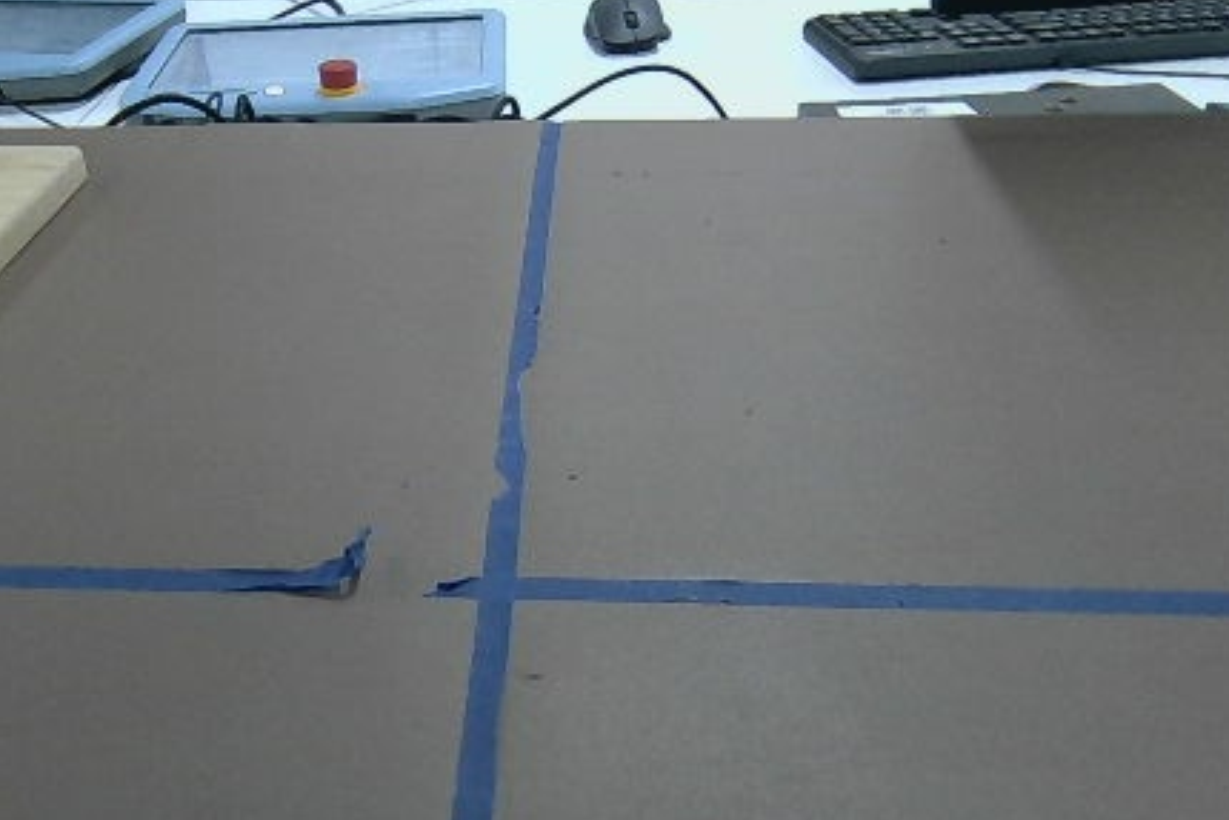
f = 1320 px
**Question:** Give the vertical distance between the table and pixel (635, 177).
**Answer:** approx. 0.0 cm

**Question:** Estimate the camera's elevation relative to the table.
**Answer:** approx. 24.4 cm

